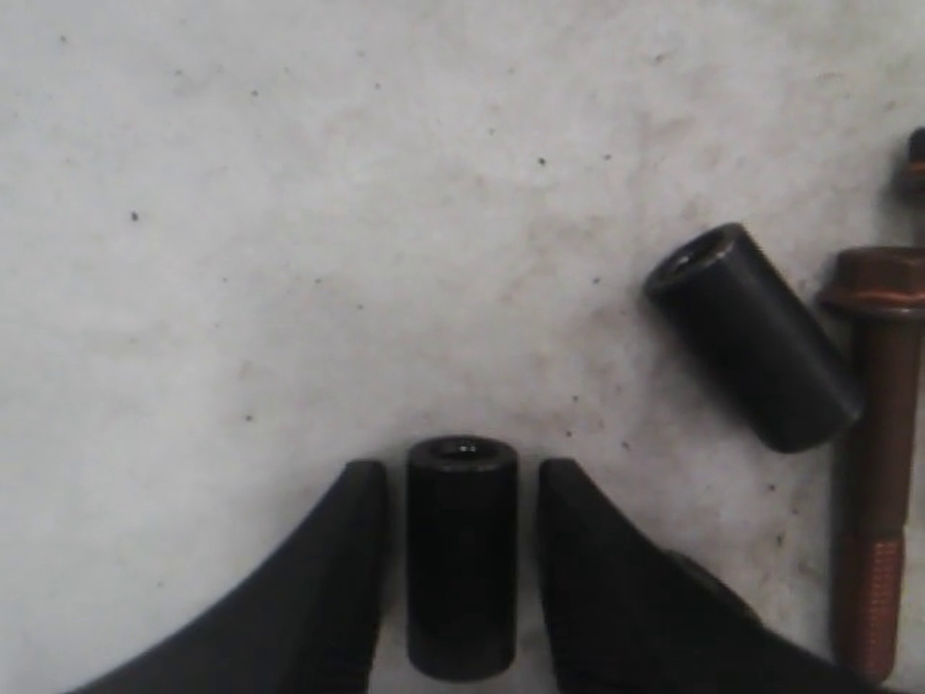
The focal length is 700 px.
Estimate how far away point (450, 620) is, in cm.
10.5
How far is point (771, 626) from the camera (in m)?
0.127
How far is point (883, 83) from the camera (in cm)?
11.6
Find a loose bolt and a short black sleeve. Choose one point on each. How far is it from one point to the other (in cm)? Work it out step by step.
Loose bolt: at (870, 463), depth ~ 11.4 cm
Short black sleeve: at (463, 580), depth ~ 10.4 cm
Gap in the image plane ~ 6.7 cm
Depth gap = 11.4 - 10.4 = 1.0 cm
Straight-line distance = sqrt(gap in the image plane**2 + depth gap**2) = sqrt(6.7**2 + 1.0**2) = 6.8 cm
